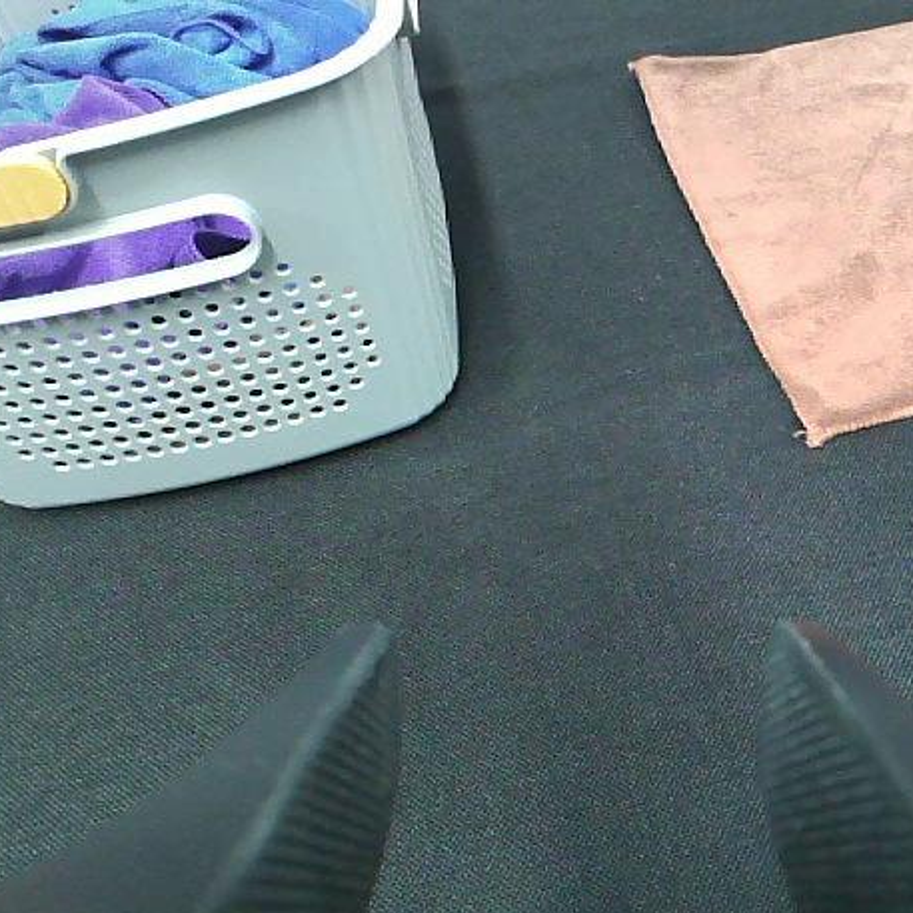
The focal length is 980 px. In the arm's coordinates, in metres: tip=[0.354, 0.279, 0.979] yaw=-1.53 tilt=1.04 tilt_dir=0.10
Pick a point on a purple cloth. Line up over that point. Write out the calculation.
Purple cloth: pixel (92, 258)
Spot straight below the gripper: below the image
Error right in the image: about -0.191 m
Error up in the image: about 0.234 m
Image right, in the arm's axes = (cos(yaw), sin(yaw)) = (cos(-1.53), sin(-1.53)) = (0.041, -0.999)
Image up, in the arm's axes = (-sin(yaw), cos(yaw)) = (0.999, 0.041)
Move = error right * image right + error up * image up = -0.191 * (0.041, -0.999) + 0.234 * (0.999, 0.041) = (0.226, 0.200) m
New position = tip + move = (0.354, 0.279) + (0.226, 0.200) = (0.580, 0.479) m
Length of the move = sqrt(0.226^2 + 0.200^2) = 0.302 m
Already lined up (within 0.02 m)? 0.302 >= 0.02, so no
